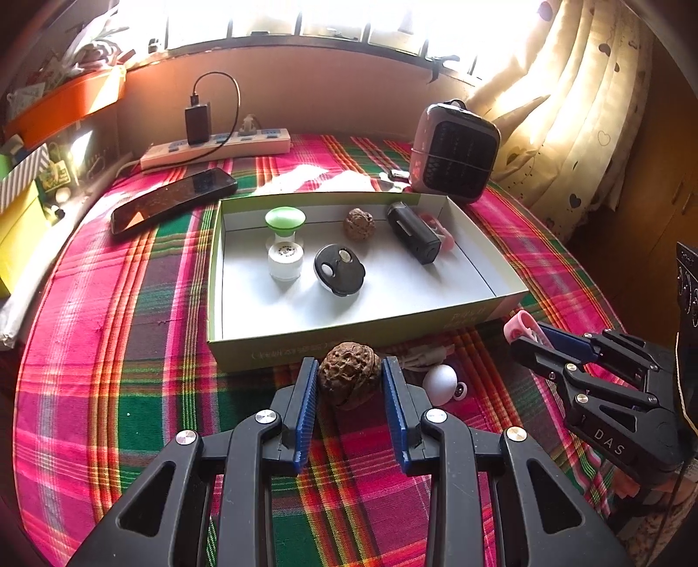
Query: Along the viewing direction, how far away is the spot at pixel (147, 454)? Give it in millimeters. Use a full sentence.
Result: By my estimate, the spot at pixel (147, 454) is 103 mm from the camera.
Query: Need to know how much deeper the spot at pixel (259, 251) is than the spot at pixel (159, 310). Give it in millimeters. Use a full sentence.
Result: Measured from the camera, the spot at pixel (259, 251) sits behind the spot at pixel (159, 310) by 51 mm.
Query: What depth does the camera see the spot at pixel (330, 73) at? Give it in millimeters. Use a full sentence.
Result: From the viewpoint of this photo, the spot at pixel (330, 73) is 402 mm away.
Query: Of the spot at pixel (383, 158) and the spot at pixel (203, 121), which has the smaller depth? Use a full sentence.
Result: Of the spot at pixel (383, 158) and the spot at pixel (203, 121), nearest the camera position is the spot at pixel (203, 121).
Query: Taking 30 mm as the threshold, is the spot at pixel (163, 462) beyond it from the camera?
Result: yes
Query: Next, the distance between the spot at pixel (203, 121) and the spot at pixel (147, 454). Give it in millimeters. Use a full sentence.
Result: Going straight from the spot at pixel (203, 121) to the spot at pixel (147, 454) covers 427 mm.
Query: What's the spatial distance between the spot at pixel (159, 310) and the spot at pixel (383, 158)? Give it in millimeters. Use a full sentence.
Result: A straight line from the spot at pixel (159, 310) to the spot at pixel (383, 158) would be 418 mm long.
